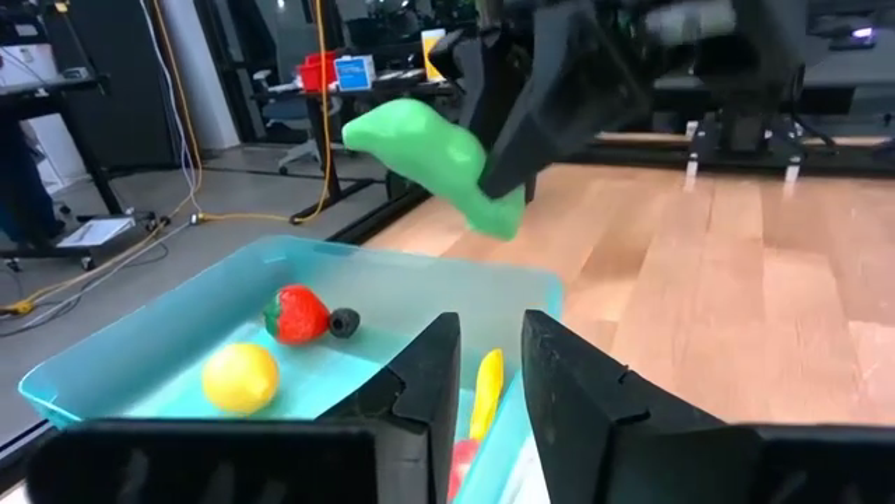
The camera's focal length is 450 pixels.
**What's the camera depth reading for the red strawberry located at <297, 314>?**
Roughly 33.2 centimetres.

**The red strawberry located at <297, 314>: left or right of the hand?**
left

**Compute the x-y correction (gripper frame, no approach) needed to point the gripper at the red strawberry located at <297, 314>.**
12.4 centimetres left / 9.7 centimetres down.

